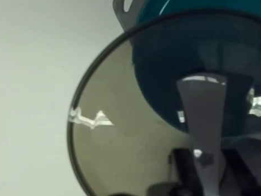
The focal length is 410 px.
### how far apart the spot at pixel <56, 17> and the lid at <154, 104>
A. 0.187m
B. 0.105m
A.

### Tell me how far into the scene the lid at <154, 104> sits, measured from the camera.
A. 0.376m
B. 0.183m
B.

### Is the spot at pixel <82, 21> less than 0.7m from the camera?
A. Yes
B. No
A.

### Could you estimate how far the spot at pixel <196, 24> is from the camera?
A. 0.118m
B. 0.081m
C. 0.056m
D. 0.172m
D.

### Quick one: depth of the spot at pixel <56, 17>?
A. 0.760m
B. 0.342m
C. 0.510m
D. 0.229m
B.

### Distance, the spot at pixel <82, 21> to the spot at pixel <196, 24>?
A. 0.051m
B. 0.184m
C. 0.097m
B.

